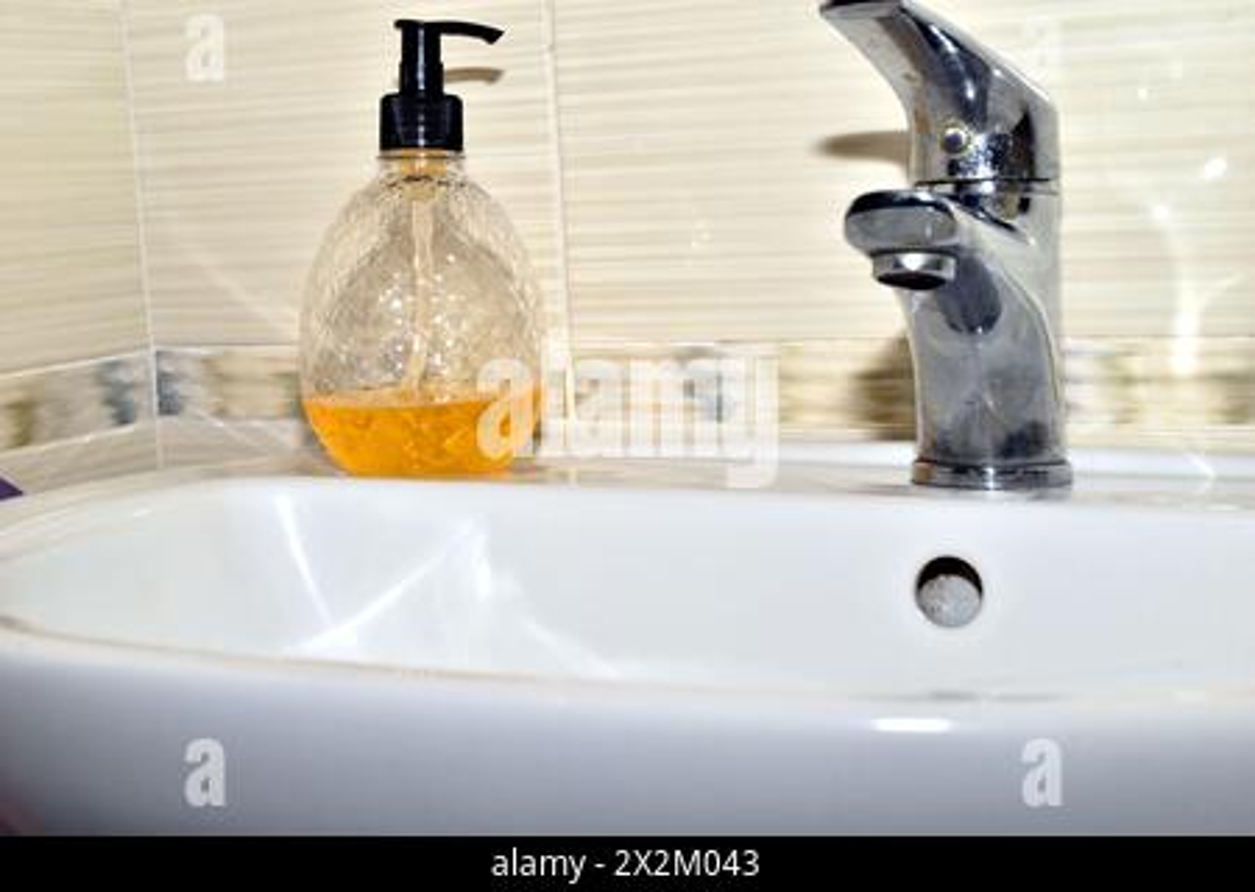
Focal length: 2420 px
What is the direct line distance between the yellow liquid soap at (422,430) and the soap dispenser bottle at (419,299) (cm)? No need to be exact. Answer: 6
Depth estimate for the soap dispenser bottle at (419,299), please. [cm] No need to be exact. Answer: 91
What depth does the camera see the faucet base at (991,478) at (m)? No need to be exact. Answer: 0.82
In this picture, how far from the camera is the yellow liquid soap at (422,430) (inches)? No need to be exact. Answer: 35
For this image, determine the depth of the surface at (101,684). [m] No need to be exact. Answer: 0.64
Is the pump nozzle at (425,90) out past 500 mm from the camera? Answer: yes
